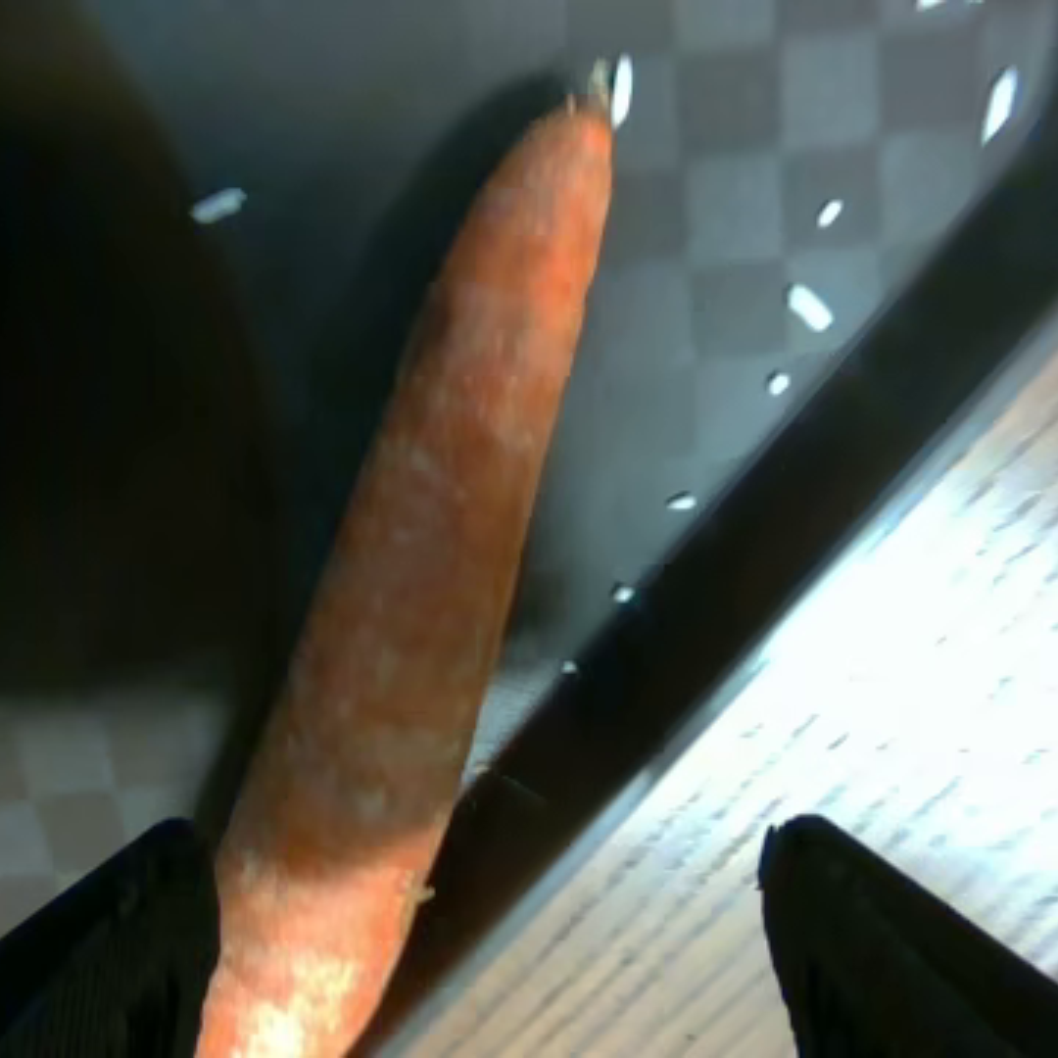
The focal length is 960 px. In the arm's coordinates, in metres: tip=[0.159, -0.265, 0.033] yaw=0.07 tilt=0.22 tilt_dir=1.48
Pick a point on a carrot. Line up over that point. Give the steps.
Carrot: at (354, 774)
Where the gripper would land: (470, 778)
Gap right in the image ≈ -0.014 m
Gap up in the image ≈ 0.002 m
Image right, in the arm's axes = (cos(yaw), sin(yaw)) = (cos(0.07), sin(0.07)) = (0.998, 0.070)
Image up, in the arm's axes = (-sin(yaw), cos(yaw)) = (-0.070, 0.998)
Move = gap right * image right + gap up * image up = -0.014 * (0.998, 0.070) + 0.002 * (-0.070, 0.998) = (-0.014, 0.001) m
New position = tip + move = (0.159, -0.265) + (-0.014, 0.001) = (0.145, -0.264) m
Length of the move = sqrt((-0.014)^2 + 0.001^2) = 0.014 m
Lined up before the move (within 0.02 m)? 0.014 < 0.02, so yes
